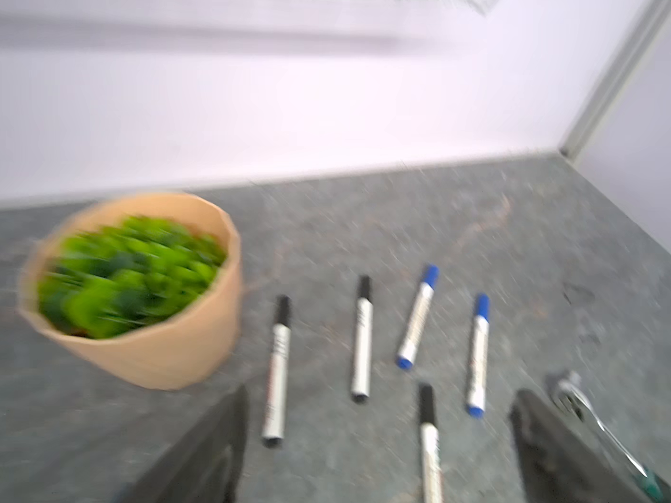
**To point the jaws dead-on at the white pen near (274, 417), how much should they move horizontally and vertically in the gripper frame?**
left by 83 millimeters and down by 179 millimeters

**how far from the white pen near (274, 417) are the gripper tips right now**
about 234 millimeters

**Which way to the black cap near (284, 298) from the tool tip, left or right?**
left

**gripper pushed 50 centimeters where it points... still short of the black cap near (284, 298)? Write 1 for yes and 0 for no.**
0

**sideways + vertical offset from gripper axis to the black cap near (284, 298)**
left by 96 millimeters and down by 144 millimeters

